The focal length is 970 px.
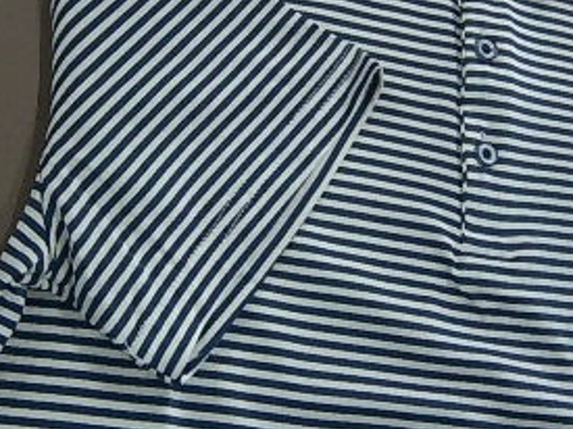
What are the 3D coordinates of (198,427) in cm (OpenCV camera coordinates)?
(-3.3, 8.0, 37.1)

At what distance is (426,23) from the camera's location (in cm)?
44.7

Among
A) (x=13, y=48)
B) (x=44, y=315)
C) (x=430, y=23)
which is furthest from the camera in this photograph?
(x=430, y=23)

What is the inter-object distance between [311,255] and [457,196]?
0.243 feet

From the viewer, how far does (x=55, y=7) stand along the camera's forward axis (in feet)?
1.299

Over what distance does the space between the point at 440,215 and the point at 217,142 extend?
101 mm

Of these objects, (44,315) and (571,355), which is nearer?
(44,315)

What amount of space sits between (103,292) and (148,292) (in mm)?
18

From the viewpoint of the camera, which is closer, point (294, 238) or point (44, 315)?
point (44, 315)

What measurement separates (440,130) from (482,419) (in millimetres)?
124

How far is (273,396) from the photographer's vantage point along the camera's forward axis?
0.381 metres

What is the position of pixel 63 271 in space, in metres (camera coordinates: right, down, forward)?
(-0.085, 0.022, 0.370)

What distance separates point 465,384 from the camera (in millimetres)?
404

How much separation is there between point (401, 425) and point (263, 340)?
64 mm

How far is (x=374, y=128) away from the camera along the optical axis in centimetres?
42.4

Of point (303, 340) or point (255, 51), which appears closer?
point (303, 340)

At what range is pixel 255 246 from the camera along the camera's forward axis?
39.2 centimetres

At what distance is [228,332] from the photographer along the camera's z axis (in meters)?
0.381

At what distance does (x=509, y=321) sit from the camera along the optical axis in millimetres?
418

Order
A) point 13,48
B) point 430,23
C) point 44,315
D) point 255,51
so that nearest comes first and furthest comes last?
1. point 44,315
2. point 13,48
3. point 255,51
4. point 430,23

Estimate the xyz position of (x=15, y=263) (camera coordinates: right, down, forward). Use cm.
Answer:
(-10.1, 1.8, 36.1)

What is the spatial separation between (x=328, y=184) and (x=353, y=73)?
5.2 cm

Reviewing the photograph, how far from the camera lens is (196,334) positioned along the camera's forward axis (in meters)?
0.373
